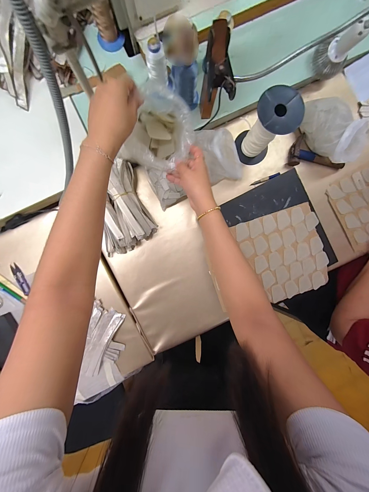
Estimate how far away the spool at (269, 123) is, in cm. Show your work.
Edge pixels: (291, 86), (246, 165)
Actual size across the line of sight ≈ 22.4 cm
Size in pixels = √((291 − 246)² + (165 − 86)²) = 91 px
Focal length ≈ 190 px
Depth = focal length × actual size / size in pixels = 190 × 22.4 / 91 = 46.8 cm
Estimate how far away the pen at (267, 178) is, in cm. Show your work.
Edge pixels: (250, 185), (280, 173)
Actual size across the line of sight ≈ 9.5 cm
Size in pixels = √((280 − 250)² + (185 − 173)²) = 32 px
Depth = focal length × actual size / size in pixels = 190 × 9.5 / 32 = 56.4 cm
